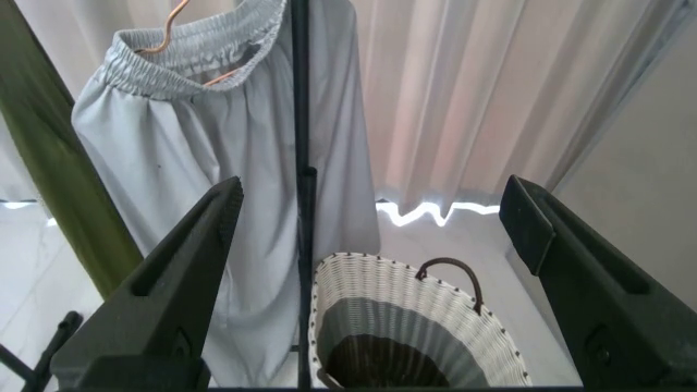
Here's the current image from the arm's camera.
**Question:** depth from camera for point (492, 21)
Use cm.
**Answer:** about 109.1 cm

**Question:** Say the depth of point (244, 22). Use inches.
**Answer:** about 17.0 in

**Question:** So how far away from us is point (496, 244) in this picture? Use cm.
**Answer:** about 155.6 cm

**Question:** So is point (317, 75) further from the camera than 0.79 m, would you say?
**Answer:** no

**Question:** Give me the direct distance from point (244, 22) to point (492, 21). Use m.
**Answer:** about 0.945 m

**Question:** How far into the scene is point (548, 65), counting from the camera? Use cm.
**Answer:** about 119.1 cm

